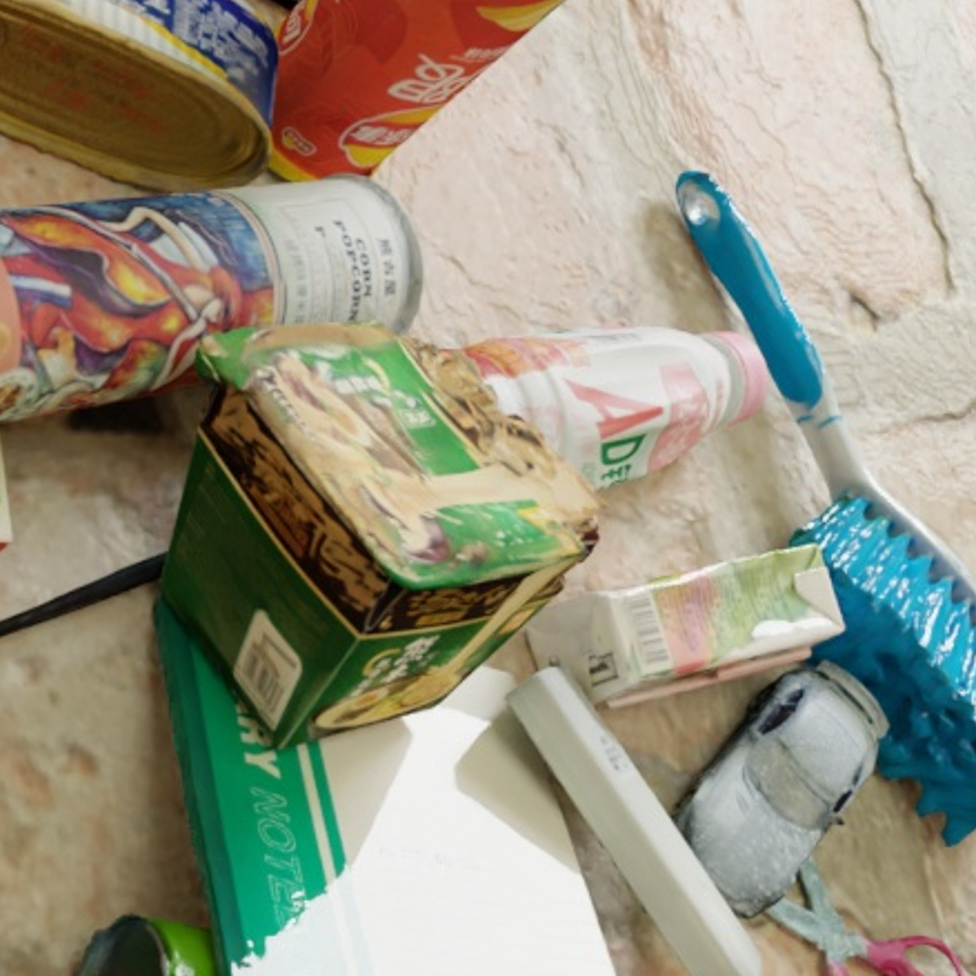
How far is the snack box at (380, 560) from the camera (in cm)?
68.5
